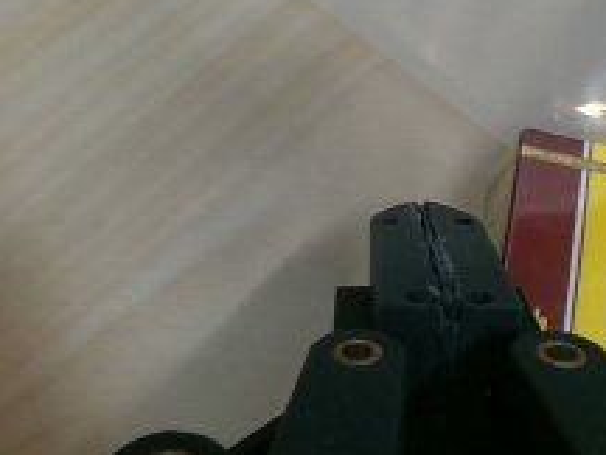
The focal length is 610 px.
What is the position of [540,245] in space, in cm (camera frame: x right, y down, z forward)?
(4.5, 0.3, 11.2)

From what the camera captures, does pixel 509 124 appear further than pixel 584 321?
Yes

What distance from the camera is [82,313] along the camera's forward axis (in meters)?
0.122

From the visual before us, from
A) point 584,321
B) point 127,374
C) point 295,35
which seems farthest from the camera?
point 295,35

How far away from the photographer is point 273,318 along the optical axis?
120mm

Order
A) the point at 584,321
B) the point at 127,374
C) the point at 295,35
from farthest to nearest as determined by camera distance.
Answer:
1. the point at 295,35
2. the point at 127,374
3. the point at 584,321

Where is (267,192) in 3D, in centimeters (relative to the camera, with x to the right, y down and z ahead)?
(-0.7, -0.7, 12.7)

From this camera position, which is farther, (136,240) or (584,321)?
(136,240)

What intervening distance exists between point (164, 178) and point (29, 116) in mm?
33

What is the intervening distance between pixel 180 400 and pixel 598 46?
119 millimetres

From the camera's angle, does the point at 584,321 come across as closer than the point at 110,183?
Yes

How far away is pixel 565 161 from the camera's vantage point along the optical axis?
0.381 ft

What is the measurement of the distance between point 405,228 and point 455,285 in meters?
0.017

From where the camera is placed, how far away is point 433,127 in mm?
130

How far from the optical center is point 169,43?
139mm

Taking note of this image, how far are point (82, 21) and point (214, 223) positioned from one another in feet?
0.189

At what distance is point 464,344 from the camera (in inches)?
2.98

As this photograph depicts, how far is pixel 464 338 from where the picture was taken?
75mm

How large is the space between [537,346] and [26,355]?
94mm

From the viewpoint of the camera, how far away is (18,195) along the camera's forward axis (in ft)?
0.427

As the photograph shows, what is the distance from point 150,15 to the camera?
0.141m

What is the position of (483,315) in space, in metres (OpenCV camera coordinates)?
(0.023, 0.011, 0.075)
